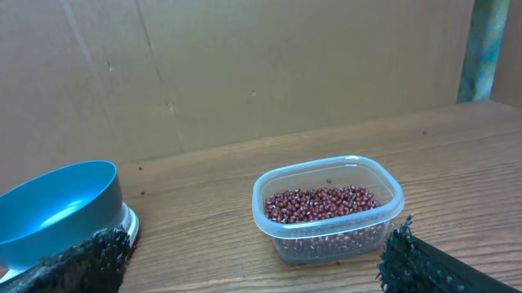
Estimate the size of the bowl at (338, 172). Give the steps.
Physical size ≈ 14.6 cm
Opposite edges: (256, 223), (402, 194)
Apparent size = √((402 - 256)² + (223 - 194)²) = 149 px
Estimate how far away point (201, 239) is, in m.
0.356
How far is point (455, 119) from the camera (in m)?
0.543
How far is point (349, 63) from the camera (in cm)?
57.3
